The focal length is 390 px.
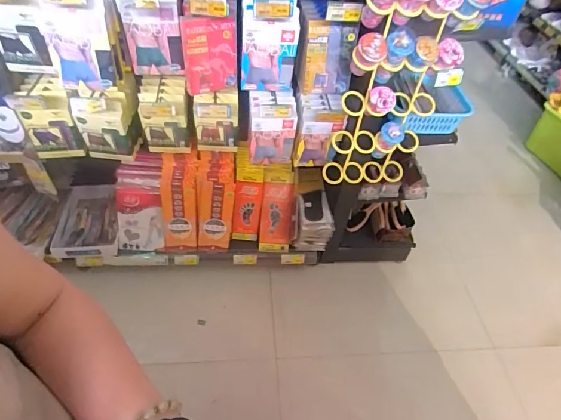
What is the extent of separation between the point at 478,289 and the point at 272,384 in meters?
0.890

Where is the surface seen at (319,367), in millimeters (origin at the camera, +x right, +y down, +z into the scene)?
(127, 508, 1250)

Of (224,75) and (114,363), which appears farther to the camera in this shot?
(224,75)

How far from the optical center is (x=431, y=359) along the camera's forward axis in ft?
4.276

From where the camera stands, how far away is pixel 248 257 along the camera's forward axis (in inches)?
55.34

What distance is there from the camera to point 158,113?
101.2 cm

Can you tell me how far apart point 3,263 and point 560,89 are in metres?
2.418

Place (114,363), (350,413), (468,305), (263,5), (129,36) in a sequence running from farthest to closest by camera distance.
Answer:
(468,305)
(350,413)
(129,36)
(263,5)
(114,363)

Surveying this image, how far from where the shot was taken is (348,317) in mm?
1393

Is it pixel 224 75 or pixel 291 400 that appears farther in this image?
pixel 291 400

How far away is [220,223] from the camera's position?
4.306 feet

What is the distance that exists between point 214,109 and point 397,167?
57.7cm

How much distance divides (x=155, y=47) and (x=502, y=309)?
4.841 ft

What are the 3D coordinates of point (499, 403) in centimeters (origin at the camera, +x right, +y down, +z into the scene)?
(70.1, 62.0, 125.2)

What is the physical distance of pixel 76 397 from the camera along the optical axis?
289mm

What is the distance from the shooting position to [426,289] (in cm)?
149.6

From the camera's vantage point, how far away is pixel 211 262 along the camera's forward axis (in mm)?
1428

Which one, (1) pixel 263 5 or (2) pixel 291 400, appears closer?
(1) pixel 263 5

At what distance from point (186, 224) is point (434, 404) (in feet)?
3.246

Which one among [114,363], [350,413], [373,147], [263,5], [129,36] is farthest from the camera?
[350,413]

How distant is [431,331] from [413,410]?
27.9 centimetres

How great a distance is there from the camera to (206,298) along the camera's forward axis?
4.494 feet

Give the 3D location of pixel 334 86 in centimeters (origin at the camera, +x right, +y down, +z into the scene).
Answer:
(14.9, -33.9, 106.6)
